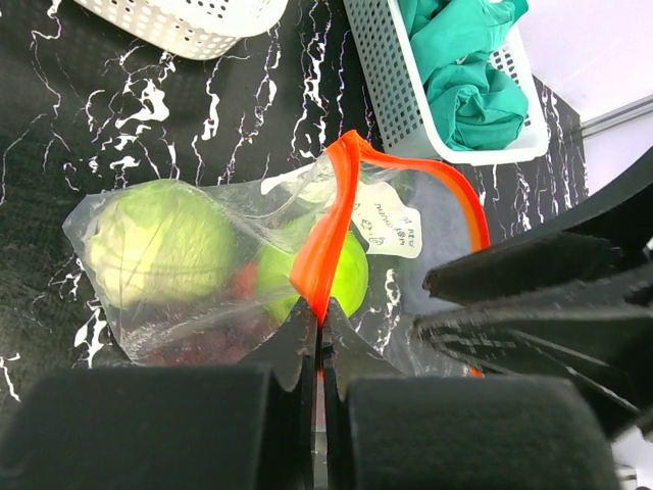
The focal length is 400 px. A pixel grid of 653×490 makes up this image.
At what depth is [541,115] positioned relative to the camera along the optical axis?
559mm

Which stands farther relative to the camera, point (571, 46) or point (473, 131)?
point (571, 46)

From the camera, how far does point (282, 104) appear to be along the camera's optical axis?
0.439 metres

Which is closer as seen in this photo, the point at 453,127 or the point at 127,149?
the point at 127,149

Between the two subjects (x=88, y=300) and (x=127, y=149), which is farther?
(x=127, y=149)

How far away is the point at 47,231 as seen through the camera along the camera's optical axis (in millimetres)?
293

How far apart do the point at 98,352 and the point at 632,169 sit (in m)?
0.345

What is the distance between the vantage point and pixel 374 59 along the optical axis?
481 mm

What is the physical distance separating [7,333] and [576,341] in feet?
1.099

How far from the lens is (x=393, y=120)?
1.556 ft

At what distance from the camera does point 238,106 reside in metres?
0.406

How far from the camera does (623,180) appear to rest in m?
0.159

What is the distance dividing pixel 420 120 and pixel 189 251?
0.905 feet

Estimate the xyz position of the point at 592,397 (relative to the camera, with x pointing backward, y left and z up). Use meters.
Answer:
(-0.145, -0.097, -0.055)

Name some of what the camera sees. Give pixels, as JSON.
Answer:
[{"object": "clear bag", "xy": [205, 277]}]

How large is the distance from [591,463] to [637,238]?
6.43 inches

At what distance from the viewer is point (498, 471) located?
31mm

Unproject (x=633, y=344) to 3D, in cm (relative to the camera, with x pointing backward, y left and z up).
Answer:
(-13.2, -10.2, -3.2)
